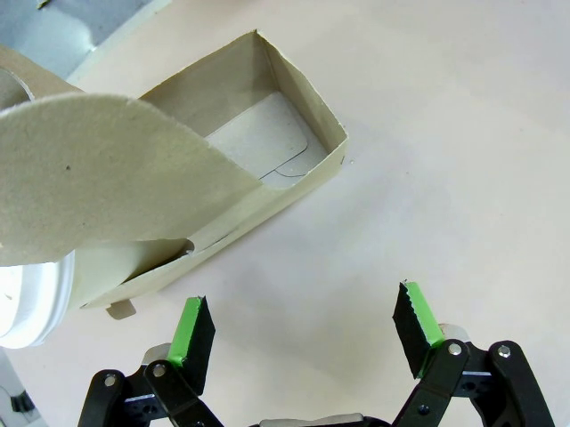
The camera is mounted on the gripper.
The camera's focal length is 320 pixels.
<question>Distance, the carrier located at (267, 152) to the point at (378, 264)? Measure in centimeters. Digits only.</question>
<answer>12.0</answer>
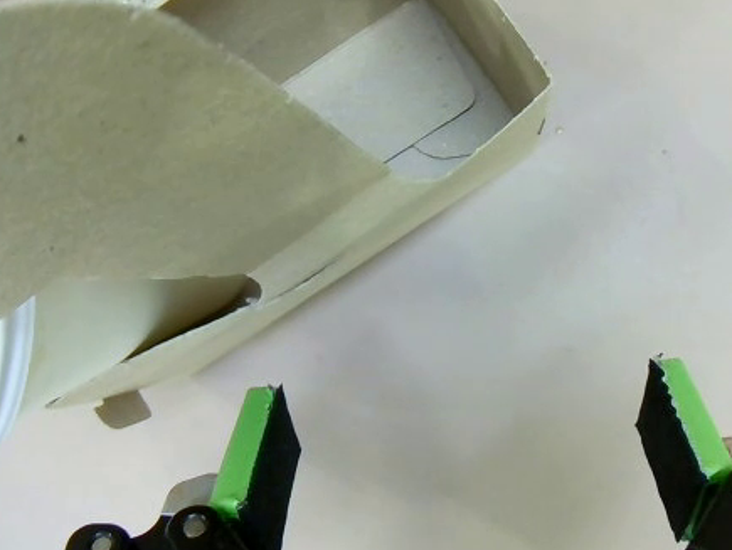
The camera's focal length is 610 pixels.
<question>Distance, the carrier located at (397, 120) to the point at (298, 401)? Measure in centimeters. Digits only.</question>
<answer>12.4</answer>
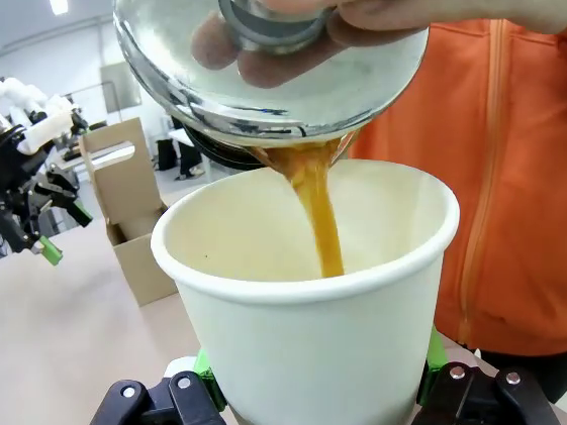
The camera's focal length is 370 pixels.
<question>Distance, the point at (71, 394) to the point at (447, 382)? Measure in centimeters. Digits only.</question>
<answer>37.8</answer>
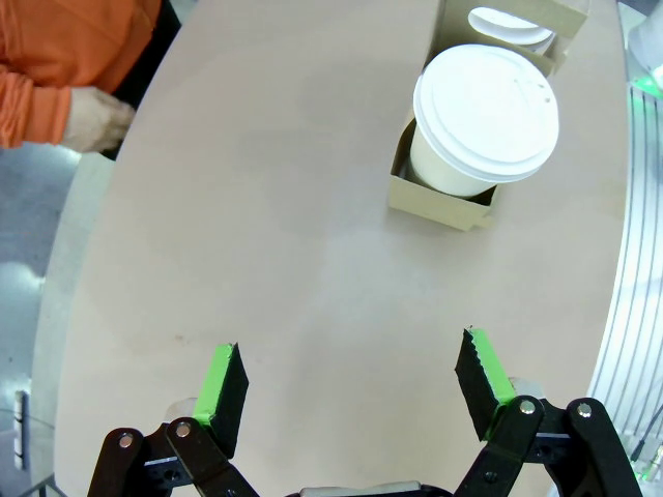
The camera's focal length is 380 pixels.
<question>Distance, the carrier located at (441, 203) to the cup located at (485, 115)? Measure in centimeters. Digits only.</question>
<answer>11.9</answer>
